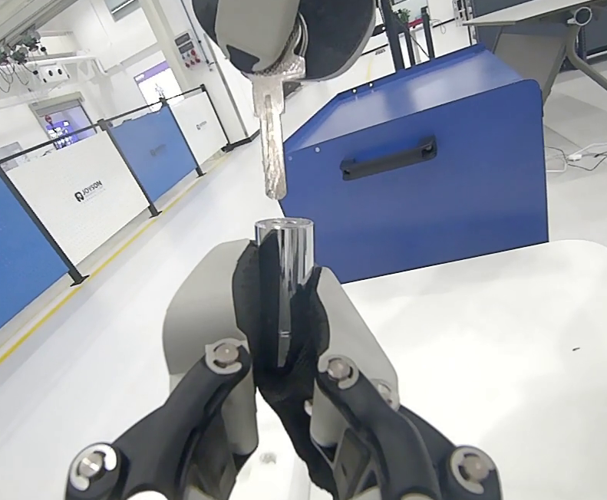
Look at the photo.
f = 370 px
Query: How much distance lies between the lock seen at column 283, row 284 and the blue cabinet seen at column 422, row 174, point to point?
Result: About 50.2 centimeters.
Query: Let me know the depth of the silver key seen at column 273, row 135.
Result: About 12.8 centimeters.
Query: For my depth test, please say which of the blue cabinet seen at column 422, row 174 and the point at column 220, row 179 is the farther object.
Result: The point at column 220, row 179.
Query: Does the point at column 384, row 120 appear closer to the camera than the lock seen at column 283, row 284 in this picture? Reply YES or NO.
Result: NO.
Query: Distance to the point at column 112, row 426 exceeds distance to the point at column 54, row 499 by how much?
Result: About 24.8 centimeters.
Query: Could you estimate how far the point at column 97, row 209 is from the camera?
Result: About 368.2 centimeters.
